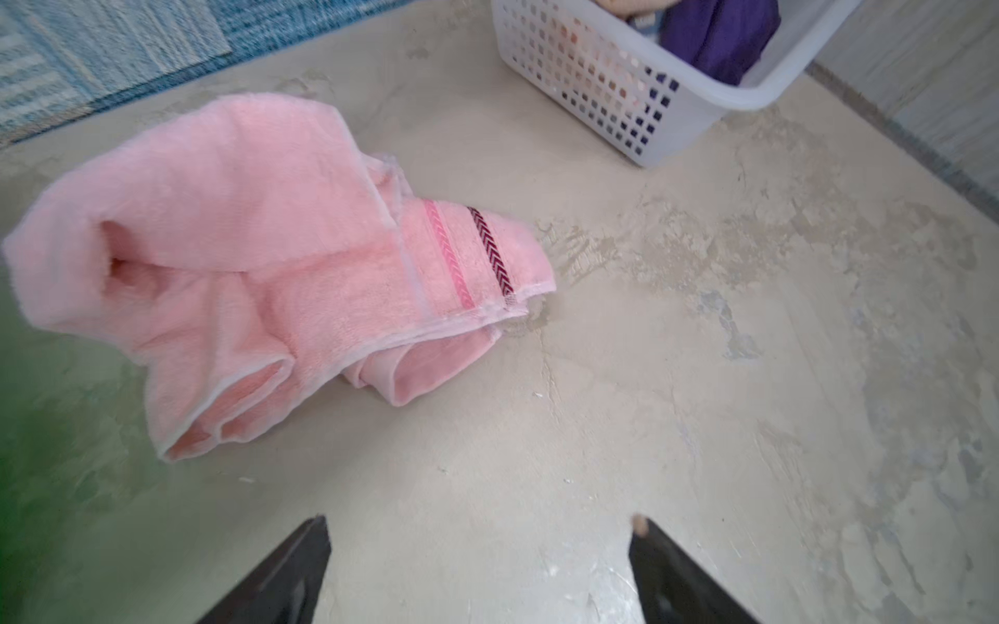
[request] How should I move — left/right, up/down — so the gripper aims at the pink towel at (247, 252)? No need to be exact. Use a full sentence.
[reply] Getting the TCP in line with the pink towel at (247, 252) takes 5 in to the left and 1 in up.
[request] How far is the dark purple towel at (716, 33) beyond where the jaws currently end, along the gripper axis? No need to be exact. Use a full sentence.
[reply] The approach depth from the fingertips to the dark purple towel at (716, 33) is about 11 in.
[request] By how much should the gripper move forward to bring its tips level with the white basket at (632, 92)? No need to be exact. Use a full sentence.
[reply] The axial distance from the jaws to the white basket is 10 in.
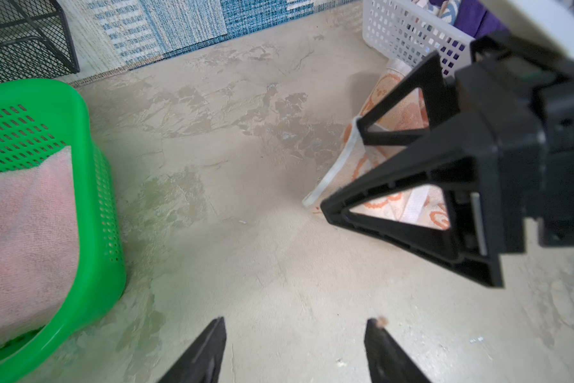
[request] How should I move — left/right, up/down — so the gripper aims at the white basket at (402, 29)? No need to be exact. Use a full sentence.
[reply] Getting the TCP in line with the white basket takes 7 in to the right and 6 in up.
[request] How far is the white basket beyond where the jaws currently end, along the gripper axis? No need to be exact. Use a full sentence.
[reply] The approach depth from the fingertips to the white basket is about 14 in.
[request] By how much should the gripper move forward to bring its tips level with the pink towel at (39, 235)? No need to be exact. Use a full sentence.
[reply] The axial distance from the jaws to the pink towel at (39, 235) is 5 in.
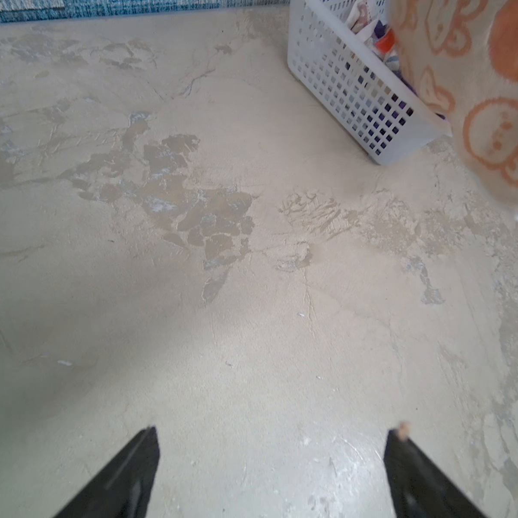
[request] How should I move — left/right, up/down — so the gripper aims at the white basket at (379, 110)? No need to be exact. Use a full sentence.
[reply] Getting the TCP in line with the white basket takes 5 in to the right and 3 in up.
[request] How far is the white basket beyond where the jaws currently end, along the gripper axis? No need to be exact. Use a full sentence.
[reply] The approach depth from the fingertips to the white basket is about 11 in.
